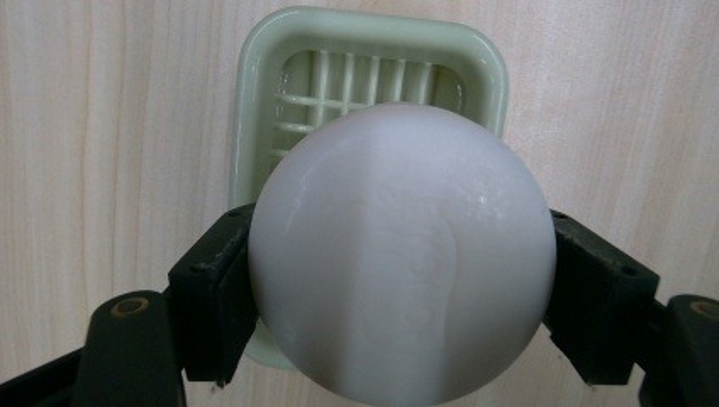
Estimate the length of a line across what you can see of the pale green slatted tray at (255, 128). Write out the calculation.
Actual size ≈ 8.0 cm
Edge pixels: (237, 114), (491, 46)
Size in the image = √((491 − 237)² + (114 − 46)²) = 263 px
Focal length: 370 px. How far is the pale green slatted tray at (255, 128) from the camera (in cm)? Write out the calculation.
Distance from the camera = focal length × actual size ÷ size in the image = 370 × 8.0 ÷ 263 = 11.3 cm
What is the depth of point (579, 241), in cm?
7.7
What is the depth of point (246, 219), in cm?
8.5
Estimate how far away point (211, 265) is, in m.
0.068
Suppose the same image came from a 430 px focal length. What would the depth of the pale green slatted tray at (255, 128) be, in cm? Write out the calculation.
Distance from the camera = focal length × actual size ÷ size in the image = 430 × 8.0 ÷ 263 = 13.1 cm
